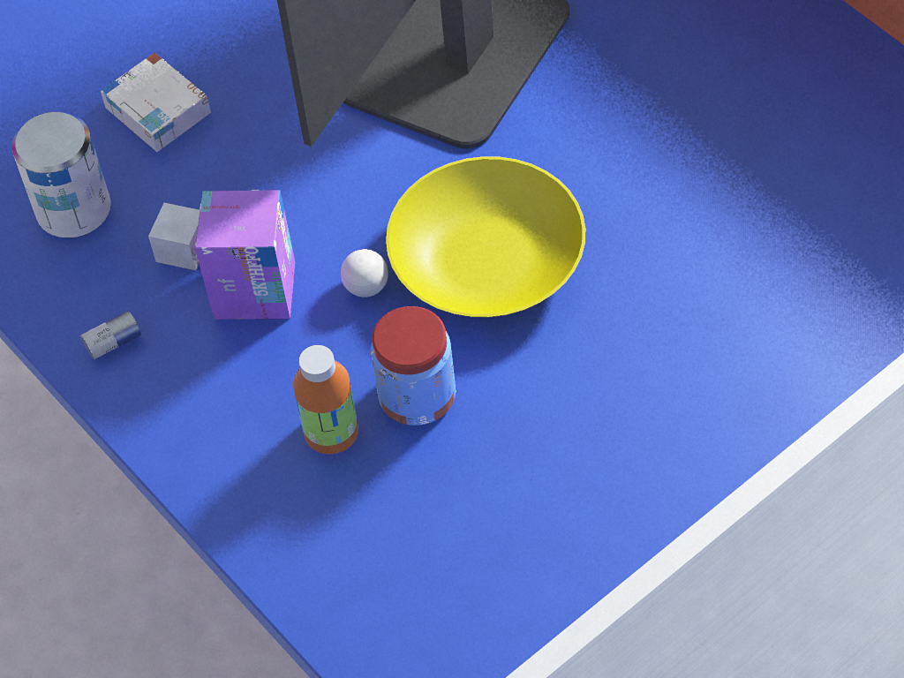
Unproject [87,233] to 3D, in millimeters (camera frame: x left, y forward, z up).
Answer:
(353, 2146, 102)

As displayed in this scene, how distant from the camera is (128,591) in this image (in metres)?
2.71

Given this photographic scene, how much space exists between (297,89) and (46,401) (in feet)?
3.46

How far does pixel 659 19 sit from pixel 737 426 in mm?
492

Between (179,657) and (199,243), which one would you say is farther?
(179,657)

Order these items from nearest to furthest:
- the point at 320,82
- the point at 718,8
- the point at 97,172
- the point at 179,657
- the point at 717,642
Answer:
1. the point at 717,642
2. the point at 320,82
3. the point at 97,172
4. the point at 718,8
5. the point at 179,657

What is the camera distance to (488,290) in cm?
207.9

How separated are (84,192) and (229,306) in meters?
0.18

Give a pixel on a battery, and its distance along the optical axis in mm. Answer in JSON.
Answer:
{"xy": [110, 335], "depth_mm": 2053}

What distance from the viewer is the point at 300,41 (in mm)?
1905

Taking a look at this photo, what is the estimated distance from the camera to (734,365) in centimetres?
201.9

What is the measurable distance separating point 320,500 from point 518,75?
51.1 cm

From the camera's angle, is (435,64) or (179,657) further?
(179,657)

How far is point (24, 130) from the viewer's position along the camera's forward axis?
6.844 ft

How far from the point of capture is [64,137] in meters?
2.08

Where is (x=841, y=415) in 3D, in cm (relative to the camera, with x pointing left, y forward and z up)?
(-30.7, 174.2, -6.0)

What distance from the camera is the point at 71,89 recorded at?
2.26 metres

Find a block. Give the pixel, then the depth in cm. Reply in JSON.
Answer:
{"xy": [176, 237], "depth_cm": 209.0}

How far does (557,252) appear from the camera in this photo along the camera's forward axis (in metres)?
2.09
